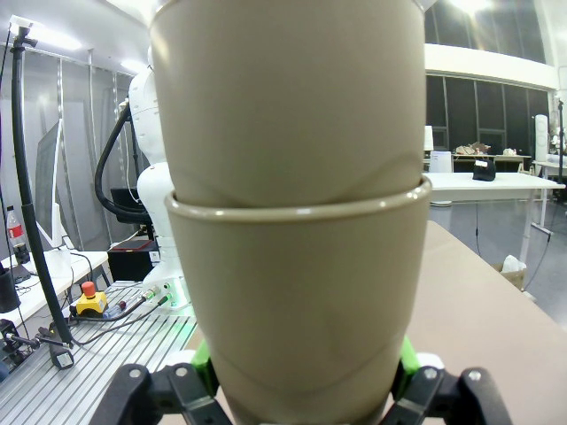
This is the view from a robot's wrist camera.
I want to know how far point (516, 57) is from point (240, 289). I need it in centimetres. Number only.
710.3
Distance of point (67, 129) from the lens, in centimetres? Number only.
320.5
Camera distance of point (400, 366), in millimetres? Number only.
99
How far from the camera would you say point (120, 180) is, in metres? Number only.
4.394
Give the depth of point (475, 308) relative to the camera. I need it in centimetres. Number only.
46.7
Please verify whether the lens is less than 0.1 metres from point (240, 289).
yes
